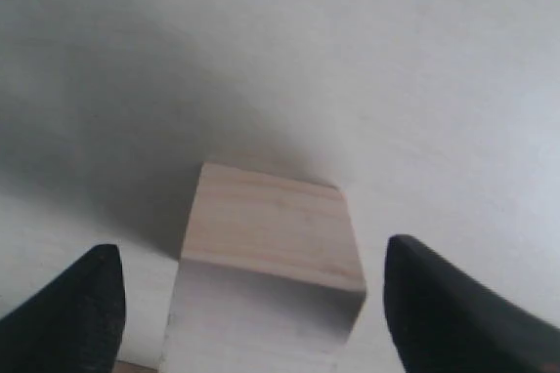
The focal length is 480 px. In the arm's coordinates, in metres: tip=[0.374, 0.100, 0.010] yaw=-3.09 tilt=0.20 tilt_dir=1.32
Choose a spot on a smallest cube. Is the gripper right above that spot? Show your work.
Smallest cube: at (272, 225)
Where the gripper would land: (252, 277)
Gap right in the picture ≈ 0.005 m
Gap up in the picture ≈ 0.014 m
Picture right, in the arm's axes = (cos(yaw), sin(yaw)) = (cos(-3.09), sin(-3.09)) = (-0.999, -0.052)
Picture up, in the arm's axes = (-sin(yaw), cos(yaw)) = (0.052, -0.999)
Move = gap right * picture right + gap up * picture up = 0.005 * (-0.999, -0.052) + 0.014 * (0.052, -0.999) = (-0.004, -0.014) m
New position = tip + move = (0.374, 0.100) + (-0.004, -0.014) = (0.370, 0.086) m
Distance to move = sqrt((-0.004)^2 + (-0.014)^2) = 0.015 m
Lined up (within 0.02 m)? 0.015 < 0.02, so yes
